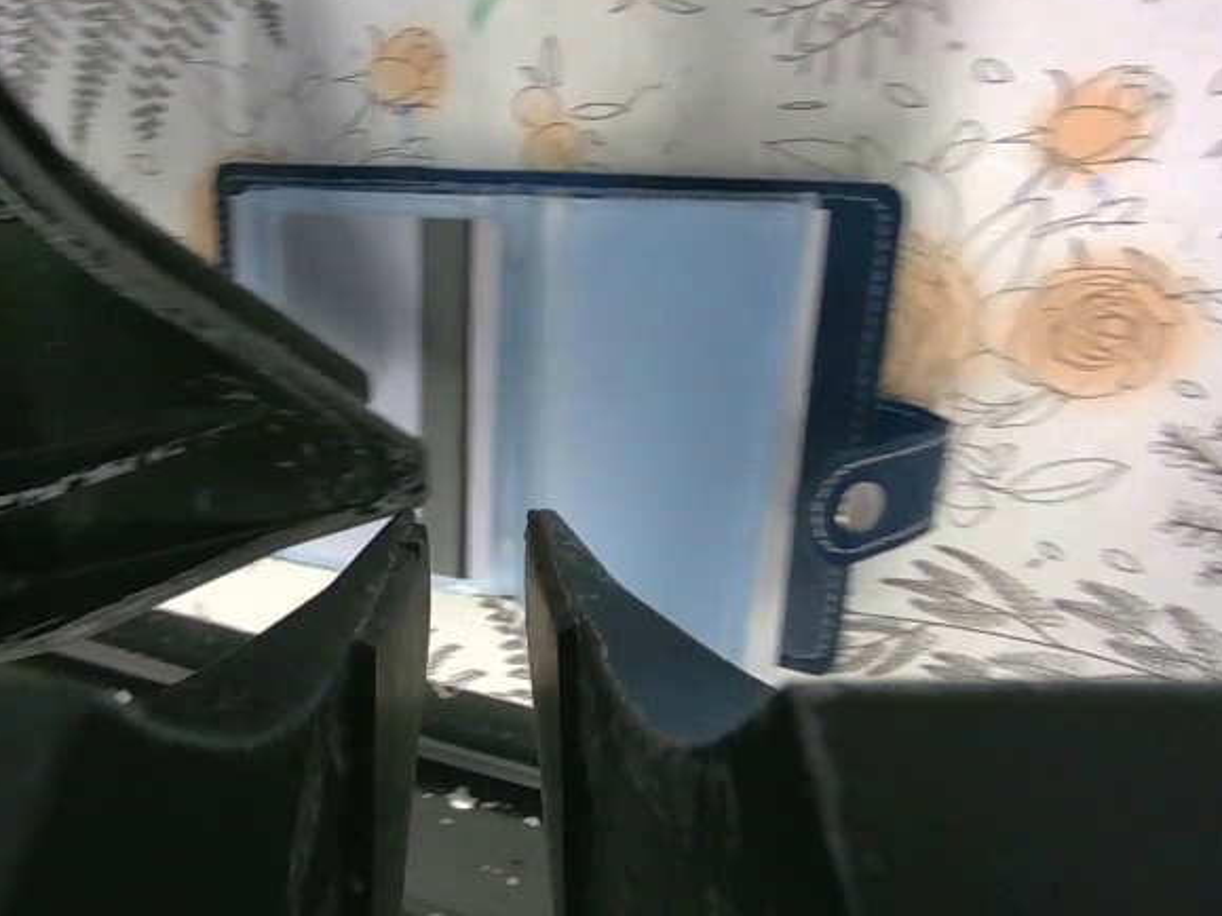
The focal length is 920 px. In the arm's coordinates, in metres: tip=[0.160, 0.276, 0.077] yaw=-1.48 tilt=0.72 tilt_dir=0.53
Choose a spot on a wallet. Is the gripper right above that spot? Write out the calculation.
Wallet: pixel (606, 330)
Where the gripper would land: (571, 443)
Offset right in the image ≈ 0.008 m
Offset up in the image ≈ 0.025 m
Image right, in the arm's axes = (cos(yaw), sin(yaw)) = (cos(-1.48), sin(-1.48)) = (0.091, -0.996)
Image up, in the arm's axes = (-sin(yaw), cos(yaw)) = (0.996, 0.091)
Move = offset right · image right + offset up · image up = 0.008 · (0.091, -0.996) + 0.025 · (0.996, 0.091) = (0.026, -0.006) m
Target = tip + move = (0.160, 0.276) + (0.026, -0.006) = (0.186, 0.270) m
Distance to move = √(0.026² + (-0.006)²) = 0.027 m
Lined up (within 0.02 m)? 0.027 ≥ 0.02, so no
